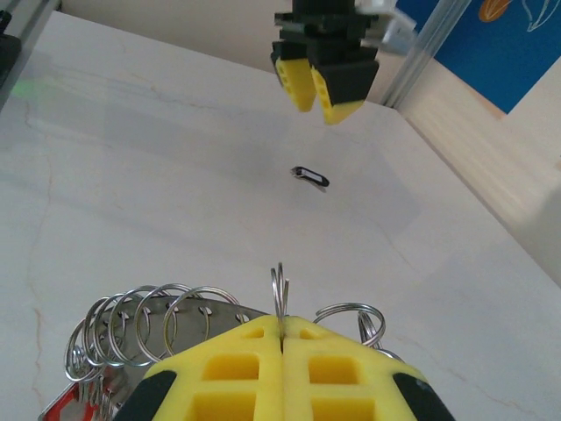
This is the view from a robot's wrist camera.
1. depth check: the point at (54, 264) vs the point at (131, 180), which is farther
point at (131, 180)
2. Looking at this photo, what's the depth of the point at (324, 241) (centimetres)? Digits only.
37.2
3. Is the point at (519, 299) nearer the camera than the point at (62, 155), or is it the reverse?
point at (62, 155)
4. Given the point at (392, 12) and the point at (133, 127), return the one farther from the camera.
point at (133, 127)
